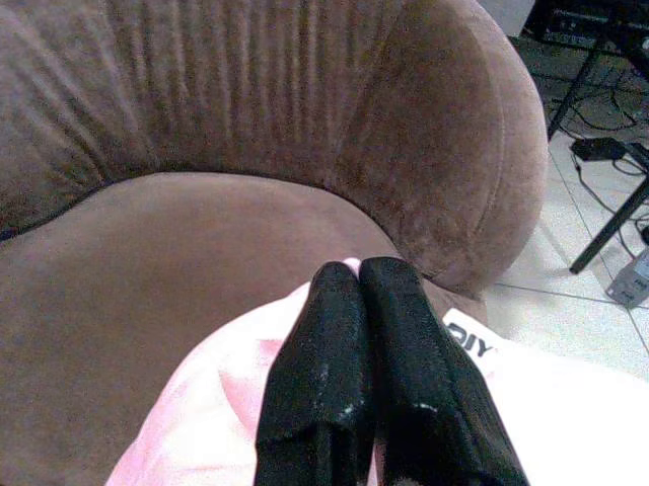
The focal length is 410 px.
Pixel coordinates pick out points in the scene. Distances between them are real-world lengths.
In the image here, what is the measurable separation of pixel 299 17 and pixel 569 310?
989mm

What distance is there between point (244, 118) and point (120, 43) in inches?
8.04

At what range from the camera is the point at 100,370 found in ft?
1.46

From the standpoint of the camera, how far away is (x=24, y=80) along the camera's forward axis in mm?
579

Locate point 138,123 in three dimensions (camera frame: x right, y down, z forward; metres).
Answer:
(-0.297, -0.193, 0.658)

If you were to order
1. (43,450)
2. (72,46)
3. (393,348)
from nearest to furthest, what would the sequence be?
1. (393,348)
2. (43,450)
3. (72,46)

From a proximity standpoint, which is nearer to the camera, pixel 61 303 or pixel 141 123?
pixel 61 303

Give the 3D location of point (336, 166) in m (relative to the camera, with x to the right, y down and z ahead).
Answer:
(0.017, -0.131, 0.701)

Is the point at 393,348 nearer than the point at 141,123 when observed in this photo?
Yes

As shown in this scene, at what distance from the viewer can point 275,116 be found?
66.6 centimetres

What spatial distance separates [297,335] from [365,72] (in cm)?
61.0

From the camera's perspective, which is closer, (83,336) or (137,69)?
(83,336)

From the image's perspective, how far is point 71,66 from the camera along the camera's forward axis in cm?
60.0

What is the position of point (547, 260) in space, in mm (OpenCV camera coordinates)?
(650, 48, 1216)

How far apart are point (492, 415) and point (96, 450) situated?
1.504 feet

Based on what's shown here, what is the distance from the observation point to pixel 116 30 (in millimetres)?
599

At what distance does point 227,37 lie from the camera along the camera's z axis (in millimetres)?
612

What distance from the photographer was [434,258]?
595mm

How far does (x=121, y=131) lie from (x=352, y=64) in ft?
1.24

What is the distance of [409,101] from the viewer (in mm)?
585

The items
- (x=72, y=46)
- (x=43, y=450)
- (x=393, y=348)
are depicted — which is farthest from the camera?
(x=72, y=46)

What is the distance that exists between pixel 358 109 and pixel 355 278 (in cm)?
59.0

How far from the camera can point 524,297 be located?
1118 mm
